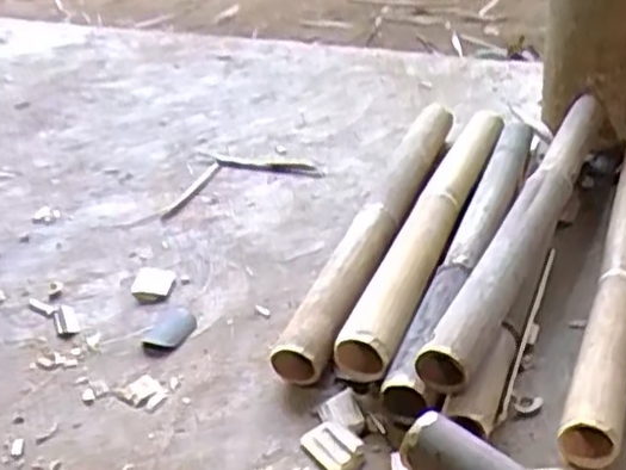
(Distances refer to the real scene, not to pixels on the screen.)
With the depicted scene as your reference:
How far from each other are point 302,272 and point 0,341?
365mm

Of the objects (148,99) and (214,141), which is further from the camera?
(148,99)

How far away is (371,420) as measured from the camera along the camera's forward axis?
0.761m

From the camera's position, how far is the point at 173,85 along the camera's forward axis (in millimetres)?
1543

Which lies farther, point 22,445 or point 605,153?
point 605,153

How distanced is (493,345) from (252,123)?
2.456 ft

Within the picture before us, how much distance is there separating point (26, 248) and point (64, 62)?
64.0cm

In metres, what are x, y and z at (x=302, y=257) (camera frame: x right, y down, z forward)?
(-0.014, 0.028, 1.033)

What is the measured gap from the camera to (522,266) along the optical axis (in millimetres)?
830

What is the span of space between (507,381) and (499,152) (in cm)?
46.0

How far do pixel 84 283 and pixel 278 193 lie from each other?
313 mm

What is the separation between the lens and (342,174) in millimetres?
1193

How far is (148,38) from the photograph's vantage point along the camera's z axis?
1.673 meters

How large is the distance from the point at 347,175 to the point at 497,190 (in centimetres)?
24.9

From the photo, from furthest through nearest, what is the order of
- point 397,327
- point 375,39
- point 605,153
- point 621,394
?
point 375,39, point 605,153, point 397,327, point 621,394

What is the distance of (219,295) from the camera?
97.0cm

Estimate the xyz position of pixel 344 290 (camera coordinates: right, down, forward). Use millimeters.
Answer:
(33, 60, 862)

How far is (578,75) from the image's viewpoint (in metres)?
1.172

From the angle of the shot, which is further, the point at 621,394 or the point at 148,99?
the point at 148,99

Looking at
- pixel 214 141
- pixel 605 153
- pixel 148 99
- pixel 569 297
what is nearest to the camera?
pixel 569 297

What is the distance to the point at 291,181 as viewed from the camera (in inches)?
46.76

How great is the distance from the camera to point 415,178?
3.593ft

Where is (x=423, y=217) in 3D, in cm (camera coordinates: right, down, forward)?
(13.6, -2.1, 98.2)
